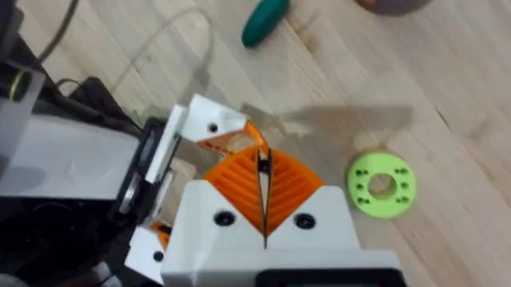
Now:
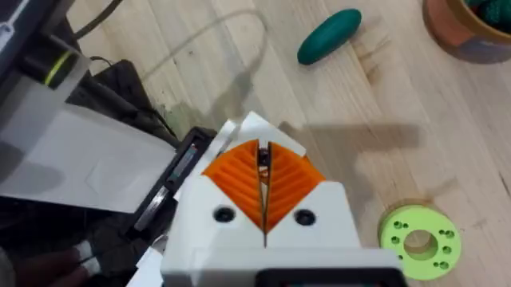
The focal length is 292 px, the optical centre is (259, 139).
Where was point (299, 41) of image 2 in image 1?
[241, 27]
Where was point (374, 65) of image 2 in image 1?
[310, 36]
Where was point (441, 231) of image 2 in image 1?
[396, 170]
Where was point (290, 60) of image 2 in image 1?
[237, 47]
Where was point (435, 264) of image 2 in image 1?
[397, 200]
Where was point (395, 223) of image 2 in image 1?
[357, 172]
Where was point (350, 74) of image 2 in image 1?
[292, 48]
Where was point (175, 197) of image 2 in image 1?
[143, 178]
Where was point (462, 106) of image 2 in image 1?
[394, 56]
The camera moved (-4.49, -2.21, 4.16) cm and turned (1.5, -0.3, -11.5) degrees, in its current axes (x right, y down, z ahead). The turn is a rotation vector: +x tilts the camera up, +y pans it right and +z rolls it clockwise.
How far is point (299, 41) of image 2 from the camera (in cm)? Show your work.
Match in image 1: (241, 27)
Lens distortion: small
Without the rotation = (241, 27) rotated by (-1.5, 0.3, 11.5) degrees = (264, 34)
Shift in x = 264 - 299 = -35 px
Pixels from centre = 264 - 259 = 5 px
Depth = (focal length * move right - pixels from centre * move ahead) / shift = (292 * (-4.49) - 5 * 4.16) / (-35) = (-1311.08 - 20.8) / (-35) = -1331.88 / (-35) = 38.1 cm
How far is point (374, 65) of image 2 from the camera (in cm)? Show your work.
Match in image 1: (310, 36)
Lens distortion: small
Without the rotation = (310, 36) rotated by (-1.5, 0.3, 11.5) degrees = (330, 57)
Shift in x = 330 - 374 = -44 px
Pixels from centre = 330 - 259 = 71 px
Depth = (focal length * move right - pixels from centre * move ahead) / shift = (292 * (-4.49) - 71 * 4.16) / (-44) = (-1311.08 - 295.36) / (-44) = -1606.44 / (-44) = 36.5 cm
